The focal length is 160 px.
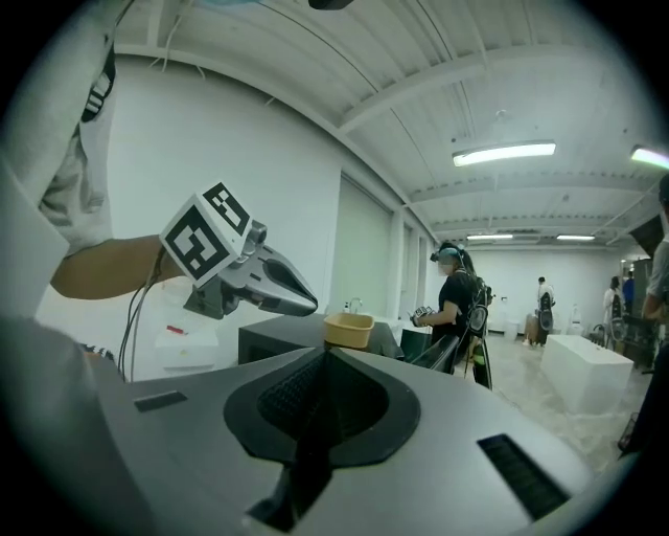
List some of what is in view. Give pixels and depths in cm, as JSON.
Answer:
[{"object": "fridge", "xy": [276, 337], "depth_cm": 30.7}, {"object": "container", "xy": [348, 330], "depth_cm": 31.4}, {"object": "person", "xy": [459, 297], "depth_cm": 91.6}]

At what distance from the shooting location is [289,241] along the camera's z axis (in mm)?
1191

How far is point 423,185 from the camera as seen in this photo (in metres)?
2.168

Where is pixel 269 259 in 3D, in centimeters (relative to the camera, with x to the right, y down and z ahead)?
(-8.6, -1.3, 20.9)

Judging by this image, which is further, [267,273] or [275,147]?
[275,147]

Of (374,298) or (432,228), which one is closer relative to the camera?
(374,298)

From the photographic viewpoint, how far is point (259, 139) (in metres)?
0.955

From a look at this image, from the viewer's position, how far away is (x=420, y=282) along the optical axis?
11.003ft

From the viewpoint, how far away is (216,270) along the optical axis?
0.134 meters

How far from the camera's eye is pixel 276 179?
42.80 inches

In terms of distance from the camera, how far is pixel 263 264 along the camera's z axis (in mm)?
197

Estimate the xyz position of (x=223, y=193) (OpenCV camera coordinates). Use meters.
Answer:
(-0.118, -0.082, 0.143)

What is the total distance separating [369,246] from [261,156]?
1.638 m

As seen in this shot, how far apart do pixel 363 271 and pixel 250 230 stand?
6.343 feet

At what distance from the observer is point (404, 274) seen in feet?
9.851

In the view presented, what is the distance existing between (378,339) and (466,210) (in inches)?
141.89

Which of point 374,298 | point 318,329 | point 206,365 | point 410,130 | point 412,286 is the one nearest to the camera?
point 318,329

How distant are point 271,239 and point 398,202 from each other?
2263mm
